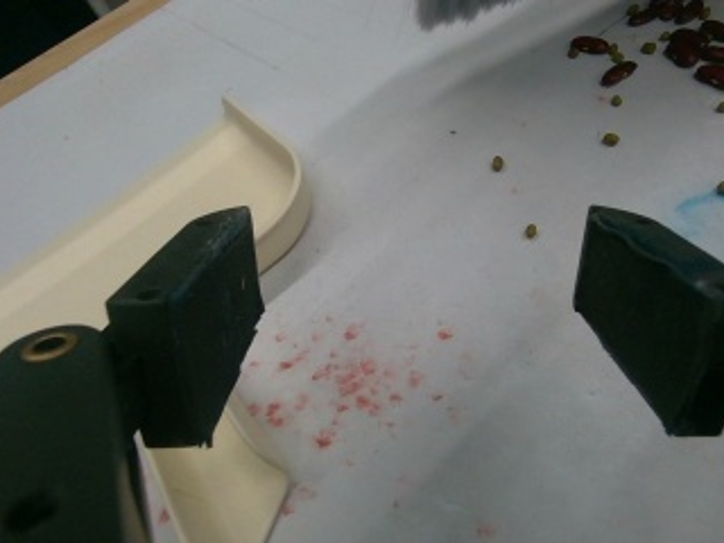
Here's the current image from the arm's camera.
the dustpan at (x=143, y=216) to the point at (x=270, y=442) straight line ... 13 centimeters
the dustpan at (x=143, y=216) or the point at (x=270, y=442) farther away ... the dustpan at (x=143, y=216)
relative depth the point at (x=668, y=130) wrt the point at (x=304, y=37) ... -11 centimeters
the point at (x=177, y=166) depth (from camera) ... 25 centimeters
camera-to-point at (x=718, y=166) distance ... 17 centimeters
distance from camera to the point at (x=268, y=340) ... 18 centimeters
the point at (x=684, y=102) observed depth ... 19 centimeters
